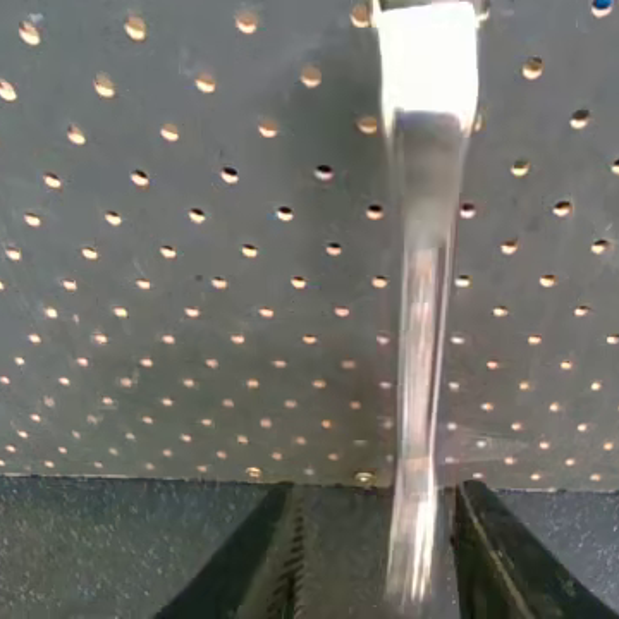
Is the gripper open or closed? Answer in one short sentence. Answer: The gripper is open, with a gap between its two fingers.
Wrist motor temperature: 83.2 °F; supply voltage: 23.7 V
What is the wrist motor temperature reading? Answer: 83.2 °F
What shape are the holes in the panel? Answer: Round
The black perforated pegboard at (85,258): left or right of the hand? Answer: Left
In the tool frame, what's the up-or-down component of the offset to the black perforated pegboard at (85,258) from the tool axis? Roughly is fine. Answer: 9 mm up
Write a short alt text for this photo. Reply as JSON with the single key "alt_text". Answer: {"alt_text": "A shiny metal utensil, blurred, in front of a dark panel full of holes, with two dark gripper fingers at the bottom edge."}
